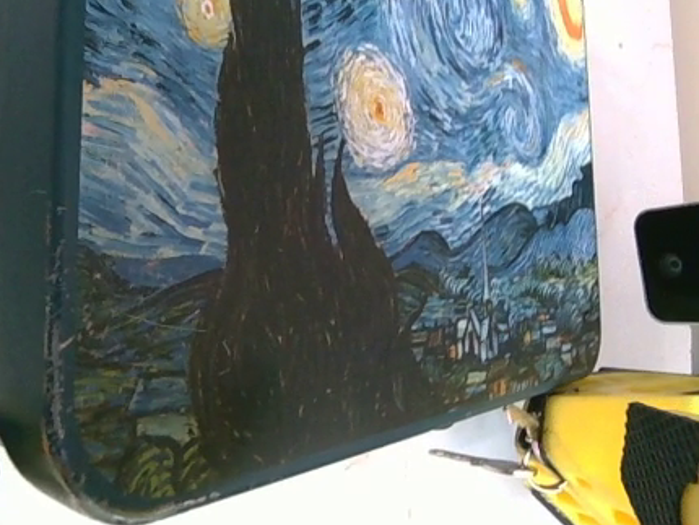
Aiming the tool tip at the key at pixel (475,459) without moving forward requires 3.0 inches right and 5.7 inches down.
The gripper's remaining advance to be level with the key at pixel (475,459) is 5.2 inches.
